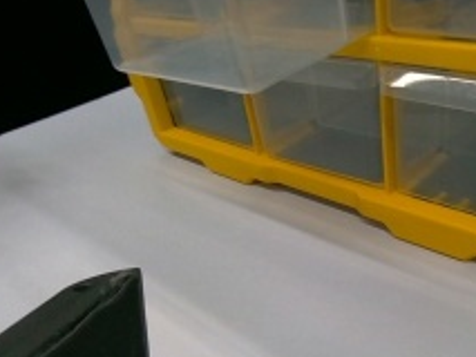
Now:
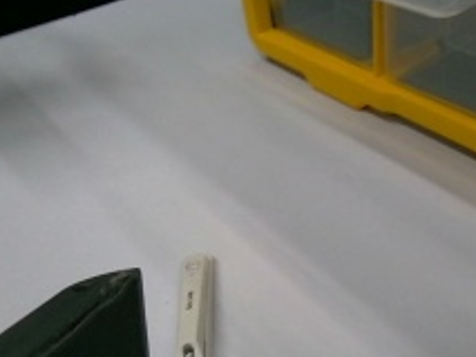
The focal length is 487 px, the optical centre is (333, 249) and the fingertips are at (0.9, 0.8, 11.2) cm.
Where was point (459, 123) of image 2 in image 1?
[324, 182]
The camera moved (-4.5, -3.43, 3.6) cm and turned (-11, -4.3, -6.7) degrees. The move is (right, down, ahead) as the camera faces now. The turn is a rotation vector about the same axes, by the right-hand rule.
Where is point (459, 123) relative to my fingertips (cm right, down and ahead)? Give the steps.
In image 1: (324, 182)
Lens distortion: small
With the camera's turn undone = (324, 182) rotated by (11, 4.3, 6.7) degrees = (375, 84)
Shift in x = 375 - 459 = -84 px
Pixels from centre = 375 - 333 = 42 px
Depth = (focal length * move right - pixels from centre * move ahead) / shift = (487 * (-4.5) - 42 * 3.6) / (-84) = (-2191.5 - 151.2) / (-84) = -2342.7 / (-84) = 27.9 cm
Right of the camera = (x - centre x) * depth / focal length = (459 - 333) * 27.9 / 487 = 7.2 cm
Down from the camera = (y - centre y) * depth / focal length = (123 - 249) * 27.9 / 487 = -7.2 cm
Offset = (right, down, depth) - fingertips = (7.2, -7.2, 27.9) - (0.9, 0.8, 11.2) = (6.3, -8.0, 16.7) cm
Would the fingertips close on that exact spot? no
